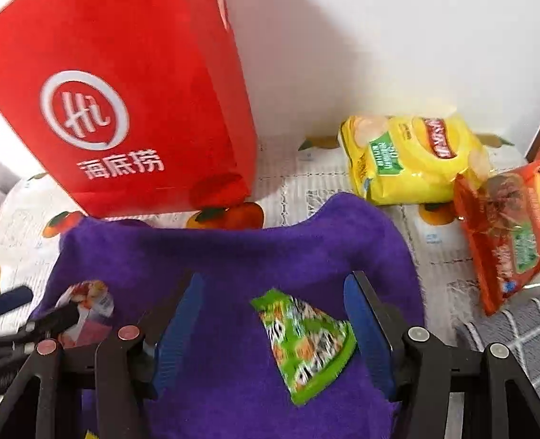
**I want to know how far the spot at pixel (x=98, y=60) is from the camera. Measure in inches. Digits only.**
6.0

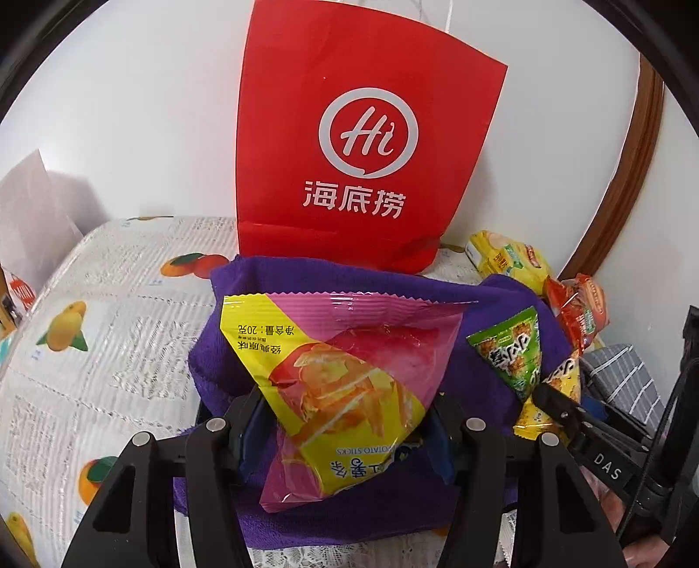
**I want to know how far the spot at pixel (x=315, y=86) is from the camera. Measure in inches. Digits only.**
6.2

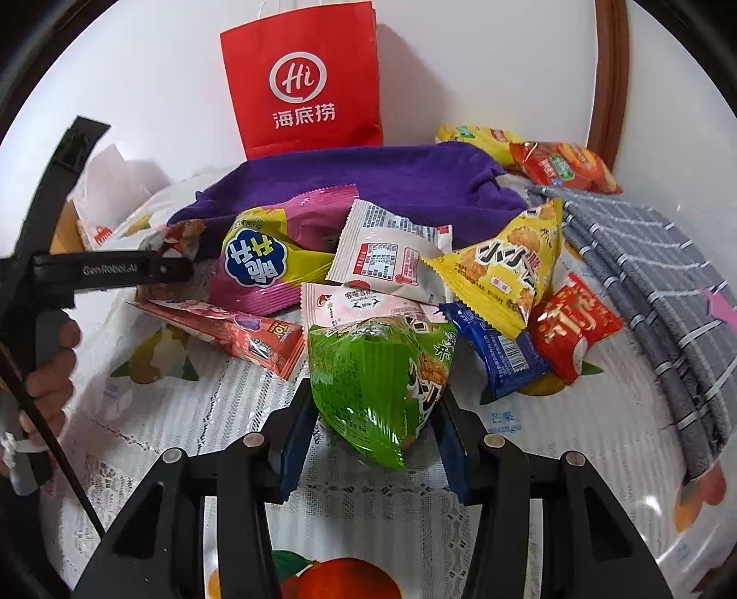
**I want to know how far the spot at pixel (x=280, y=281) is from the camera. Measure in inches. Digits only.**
6.4

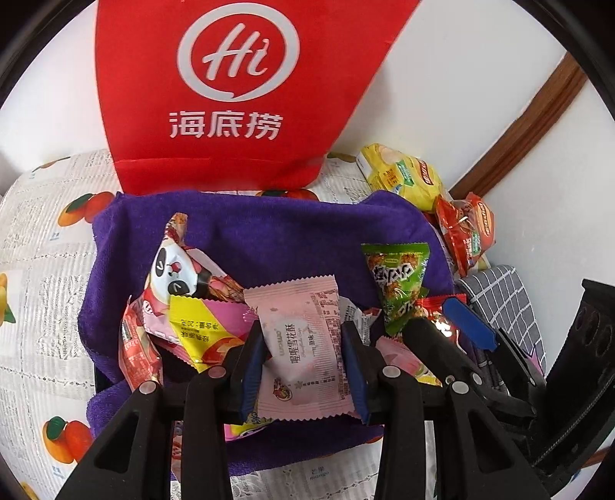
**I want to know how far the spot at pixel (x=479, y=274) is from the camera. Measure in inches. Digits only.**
11.6

